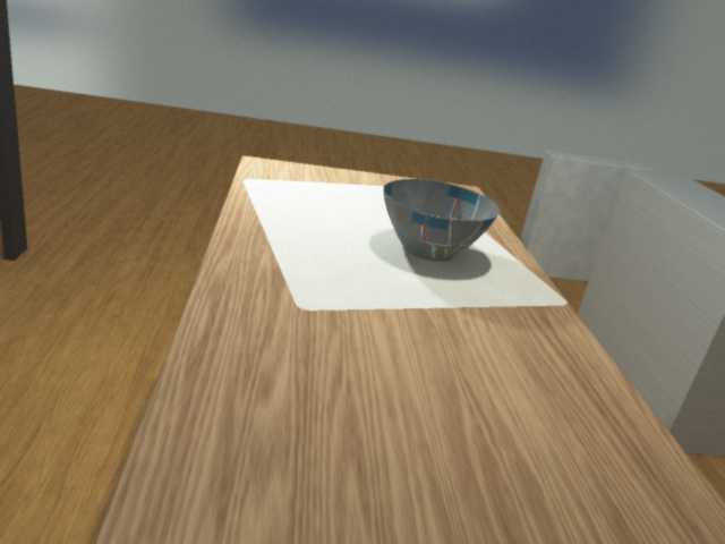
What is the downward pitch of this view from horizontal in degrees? 25 deg.
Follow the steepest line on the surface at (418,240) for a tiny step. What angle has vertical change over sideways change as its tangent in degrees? 58 deg.
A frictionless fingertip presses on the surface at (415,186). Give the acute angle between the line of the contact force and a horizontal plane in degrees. 17 deg.
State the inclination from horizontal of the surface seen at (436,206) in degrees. 61 deg.
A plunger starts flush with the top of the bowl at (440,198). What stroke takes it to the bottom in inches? 3.6 in.
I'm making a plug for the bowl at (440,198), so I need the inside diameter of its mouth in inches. 7.8 in.
